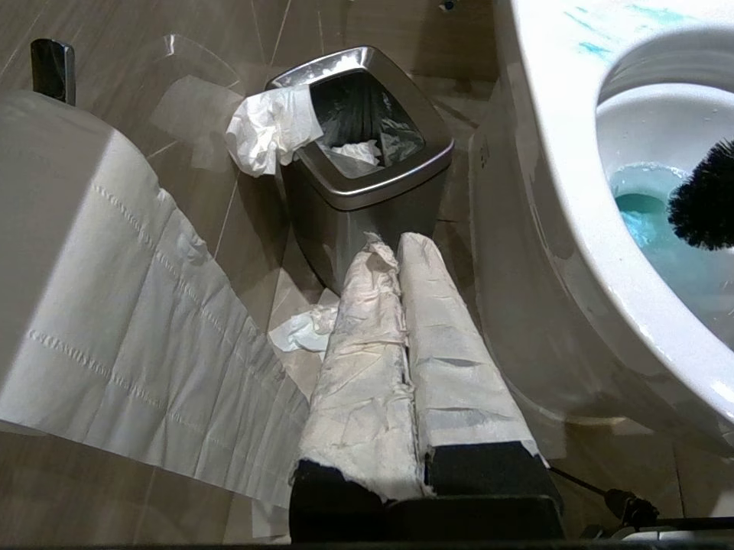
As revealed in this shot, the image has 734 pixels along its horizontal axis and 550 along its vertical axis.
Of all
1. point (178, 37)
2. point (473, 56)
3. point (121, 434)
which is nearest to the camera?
point (121, 434)

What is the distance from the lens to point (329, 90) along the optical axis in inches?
25.81

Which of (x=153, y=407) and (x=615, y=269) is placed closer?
(x=153, y=407)

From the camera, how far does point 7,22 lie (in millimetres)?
231

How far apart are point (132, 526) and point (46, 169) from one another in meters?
0.337

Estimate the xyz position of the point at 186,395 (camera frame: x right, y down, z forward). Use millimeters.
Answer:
(-91, 60, 245)

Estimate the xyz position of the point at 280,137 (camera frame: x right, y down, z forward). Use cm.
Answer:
(-10.1, -16.0, 58.0)

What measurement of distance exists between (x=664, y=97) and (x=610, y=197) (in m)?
0.235

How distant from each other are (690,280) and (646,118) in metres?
0.186

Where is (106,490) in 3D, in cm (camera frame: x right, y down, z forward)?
(-18.6, 15.4, 34.5)

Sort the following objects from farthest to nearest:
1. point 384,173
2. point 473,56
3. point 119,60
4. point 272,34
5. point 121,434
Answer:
point 473,56 → point 272,34 → point 384,173 → point 119,60 → point 121,434

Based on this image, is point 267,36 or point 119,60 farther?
point 267,36

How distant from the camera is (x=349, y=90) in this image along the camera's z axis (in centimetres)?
67.1

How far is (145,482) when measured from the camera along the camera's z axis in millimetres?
400

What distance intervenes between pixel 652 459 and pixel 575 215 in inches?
19.17

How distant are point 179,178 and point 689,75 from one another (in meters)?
0.529

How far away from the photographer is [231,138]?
0.541 m

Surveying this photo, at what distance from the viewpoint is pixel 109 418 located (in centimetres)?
18.5

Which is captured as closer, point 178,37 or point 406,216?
point 178,37

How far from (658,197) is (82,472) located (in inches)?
26.04

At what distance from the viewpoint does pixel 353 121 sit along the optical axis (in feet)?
2.323

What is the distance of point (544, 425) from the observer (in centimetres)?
72.0

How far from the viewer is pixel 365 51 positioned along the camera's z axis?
655 millimetres
